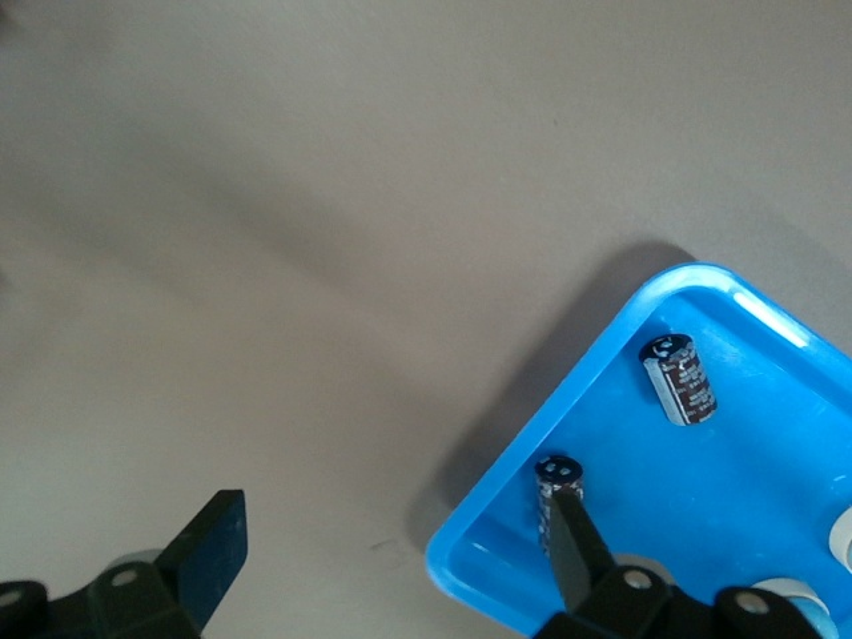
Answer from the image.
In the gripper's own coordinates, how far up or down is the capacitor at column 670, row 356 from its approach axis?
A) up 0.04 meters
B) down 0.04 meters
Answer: A
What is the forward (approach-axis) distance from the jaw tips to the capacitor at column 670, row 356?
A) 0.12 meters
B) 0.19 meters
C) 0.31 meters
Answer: A
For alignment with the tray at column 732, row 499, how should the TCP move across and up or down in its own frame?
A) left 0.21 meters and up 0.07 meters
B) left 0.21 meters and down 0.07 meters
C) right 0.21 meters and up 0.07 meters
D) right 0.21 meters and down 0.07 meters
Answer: D
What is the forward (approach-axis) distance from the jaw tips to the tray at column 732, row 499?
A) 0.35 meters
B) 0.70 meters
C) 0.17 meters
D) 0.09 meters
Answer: C
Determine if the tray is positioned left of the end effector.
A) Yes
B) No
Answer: B
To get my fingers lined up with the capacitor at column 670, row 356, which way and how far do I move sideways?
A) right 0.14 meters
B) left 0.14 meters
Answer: A
